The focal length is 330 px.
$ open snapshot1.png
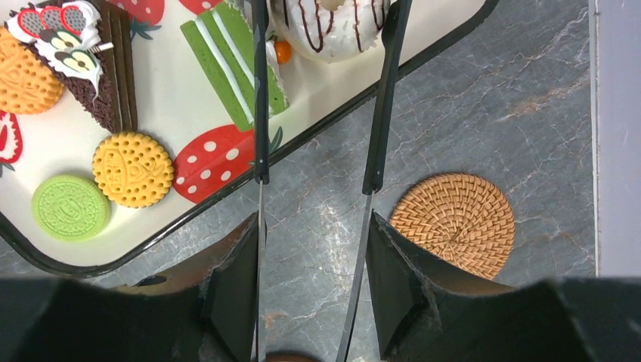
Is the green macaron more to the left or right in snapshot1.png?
left
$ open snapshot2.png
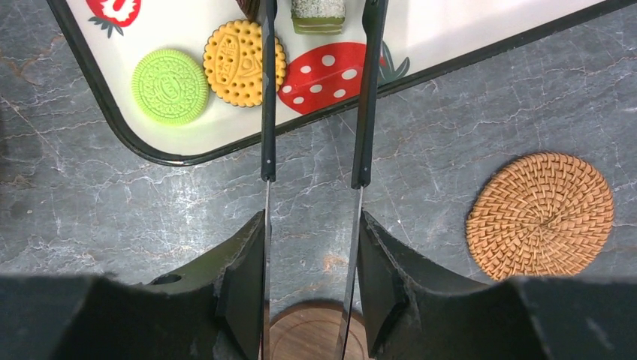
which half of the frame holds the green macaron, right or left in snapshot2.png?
left
